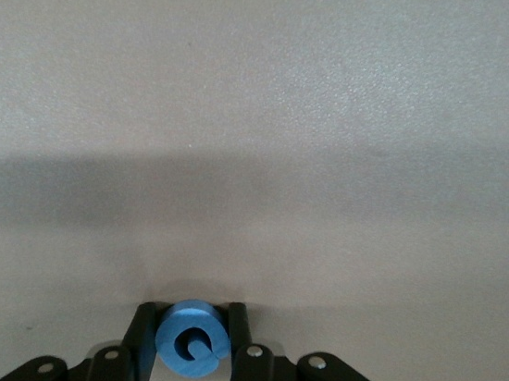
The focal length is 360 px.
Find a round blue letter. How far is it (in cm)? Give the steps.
Position in the image: (191, 339)
Edges: (168, 367), (216, 310)
Span in pixels = sqrt((216 - 168)^2 + (367 - 310)^2) = 75 px
True span: about 3.2 cm
Depth = focal length * true span / span in pixels = 360 * 3.2 / 75 = 15.4 cm
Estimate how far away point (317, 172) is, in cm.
14.5
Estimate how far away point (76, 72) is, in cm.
14.3
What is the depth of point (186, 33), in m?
0.139
